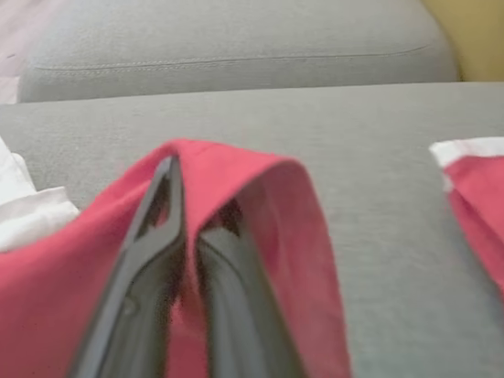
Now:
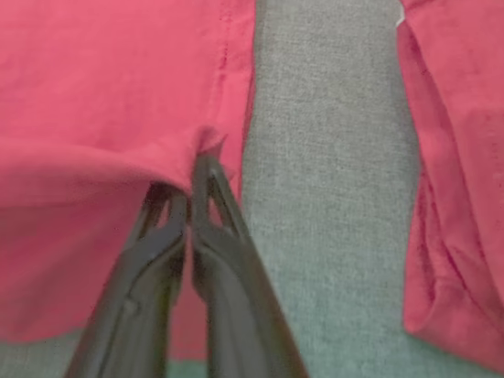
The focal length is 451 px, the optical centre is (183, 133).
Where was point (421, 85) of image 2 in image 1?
[483, 240]
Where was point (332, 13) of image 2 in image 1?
[381, 185]
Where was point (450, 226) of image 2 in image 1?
out of view
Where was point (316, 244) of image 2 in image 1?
out of view
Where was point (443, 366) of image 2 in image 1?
out of view
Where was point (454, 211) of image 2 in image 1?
out of view
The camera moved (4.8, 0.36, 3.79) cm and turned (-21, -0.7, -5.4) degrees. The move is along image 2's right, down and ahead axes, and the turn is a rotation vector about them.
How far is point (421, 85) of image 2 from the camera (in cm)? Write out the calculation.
Same point in image 1: (483, 240)
Lens distortion: small
Corrected for the turn = (483, 240) rotated by (21, 0.7, 5.4) degrees = (479, 100)
Disparity in x = 479 − 421 = 58 px
Pixels from centre = 479 − 183 = 296 px
Depth = (focal length × move right − pixels from centre × move ahead) ÷ disparity = (451 × 4.8 − 296 × 3.79) ÷ 58 = (2164.8 − 1121.84) ÷ 58 = 1042.96 ÷ 58 = 18.0 cm
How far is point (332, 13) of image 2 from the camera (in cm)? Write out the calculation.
Same point in image 1: (381, 185)
Lens distortion: small
Corrected for the turn = (381, 185) rotated by (21, 0.7, 5.4) degrees = (393, 37)
Disparity in x = 393 − 332 = 61 px
Pixels from centre = 393 − 183 = 210 px
Depth = (focal length × move right − pixels from centre × move ahead) ÷ disparity = (451 × 4.8 − 210 × 3.79) ÷ 61 = (2164.8 − 795.9) ÷ 61 = 1368.9 ÷ 61 = 22.4 cm
